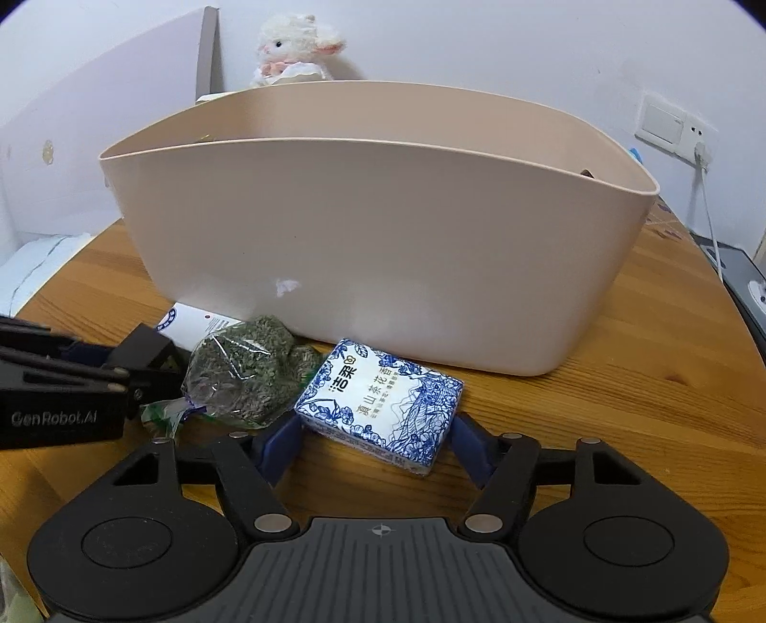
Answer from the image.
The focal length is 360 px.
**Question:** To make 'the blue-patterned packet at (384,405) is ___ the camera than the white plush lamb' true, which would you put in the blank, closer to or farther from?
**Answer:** closer to

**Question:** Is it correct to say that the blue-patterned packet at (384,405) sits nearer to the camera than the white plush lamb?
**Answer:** yes

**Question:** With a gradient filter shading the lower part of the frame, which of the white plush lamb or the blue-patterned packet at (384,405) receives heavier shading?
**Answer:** the blue-patterned packet

